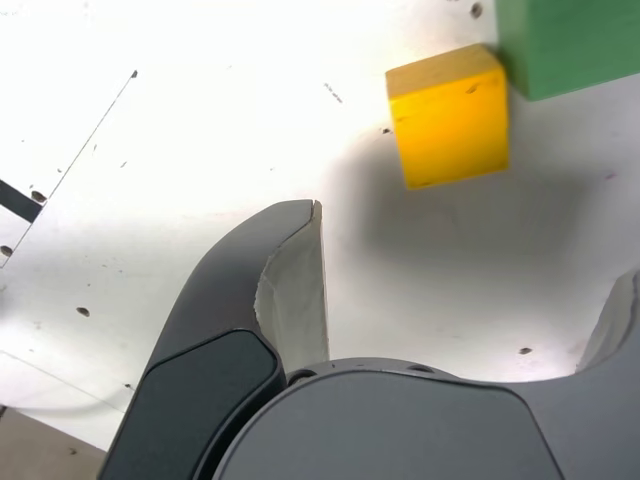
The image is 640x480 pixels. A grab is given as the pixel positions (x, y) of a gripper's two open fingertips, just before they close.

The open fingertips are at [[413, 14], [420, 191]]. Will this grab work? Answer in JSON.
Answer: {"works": true}

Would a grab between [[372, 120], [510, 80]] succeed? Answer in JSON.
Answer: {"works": false, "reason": "blocked"}

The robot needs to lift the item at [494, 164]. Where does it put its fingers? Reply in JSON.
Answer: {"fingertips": [[409, 16], [448, 185]]}

